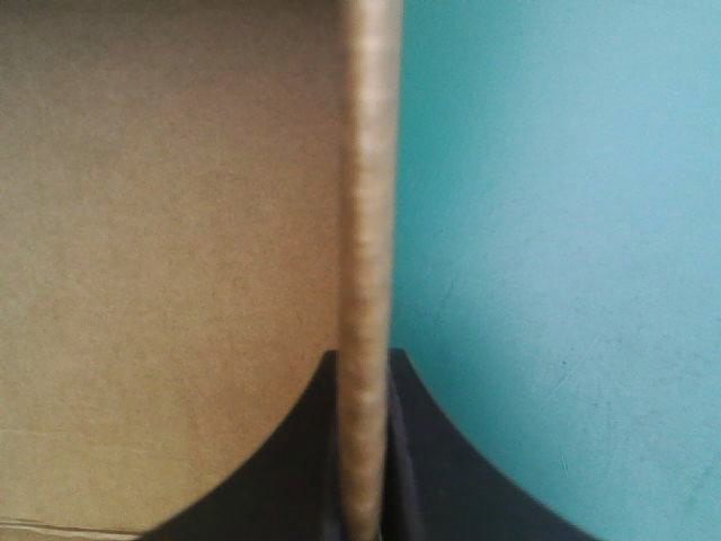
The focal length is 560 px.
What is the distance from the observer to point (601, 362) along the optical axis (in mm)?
325

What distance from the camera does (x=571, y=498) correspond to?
1.012ft

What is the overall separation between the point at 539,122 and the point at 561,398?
0.180 metres

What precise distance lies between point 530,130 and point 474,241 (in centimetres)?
8.6

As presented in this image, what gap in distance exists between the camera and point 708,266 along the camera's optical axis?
325mm

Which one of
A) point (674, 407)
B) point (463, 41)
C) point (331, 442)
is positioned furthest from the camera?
point (463, 41)

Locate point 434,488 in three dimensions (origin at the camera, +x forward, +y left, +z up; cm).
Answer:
(7.0, -0.9, -3.1)

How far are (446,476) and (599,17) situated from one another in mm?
394

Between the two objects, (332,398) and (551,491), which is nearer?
(332,398)

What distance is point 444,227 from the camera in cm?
37.5

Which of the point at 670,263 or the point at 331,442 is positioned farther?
the point at 670,263

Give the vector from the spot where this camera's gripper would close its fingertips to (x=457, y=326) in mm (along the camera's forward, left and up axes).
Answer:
(231, -61, -20)

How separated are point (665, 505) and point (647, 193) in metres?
0.178

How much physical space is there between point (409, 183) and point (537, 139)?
9.0cm

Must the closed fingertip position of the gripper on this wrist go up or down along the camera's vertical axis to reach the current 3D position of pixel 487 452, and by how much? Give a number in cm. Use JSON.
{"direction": "down", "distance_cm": 8.9}

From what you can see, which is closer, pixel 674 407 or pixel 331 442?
pixel 331 442

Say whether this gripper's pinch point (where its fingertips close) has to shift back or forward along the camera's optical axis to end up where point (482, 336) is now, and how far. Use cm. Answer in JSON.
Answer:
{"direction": "forward", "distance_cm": 22.5}

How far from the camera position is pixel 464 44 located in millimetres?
412

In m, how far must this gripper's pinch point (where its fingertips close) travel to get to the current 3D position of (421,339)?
0.240

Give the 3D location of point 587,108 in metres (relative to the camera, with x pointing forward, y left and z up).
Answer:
(0.371, -0.151, 0.090)

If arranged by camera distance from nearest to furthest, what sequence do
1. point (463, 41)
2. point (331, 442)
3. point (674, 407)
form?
point (331, 442) → point (674, 407) → point (463, 41)

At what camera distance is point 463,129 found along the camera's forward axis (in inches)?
15.46

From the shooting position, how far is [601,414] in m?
0.317

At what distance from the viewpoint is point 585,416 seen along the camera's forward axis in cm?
31.9

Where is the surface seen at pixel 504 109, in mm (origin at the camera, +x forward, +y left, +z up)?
(388, -101, 93)

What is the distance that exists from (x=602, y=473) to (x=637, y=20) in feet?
0.949

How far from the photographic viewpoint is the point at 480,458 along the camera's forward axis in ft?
0.262
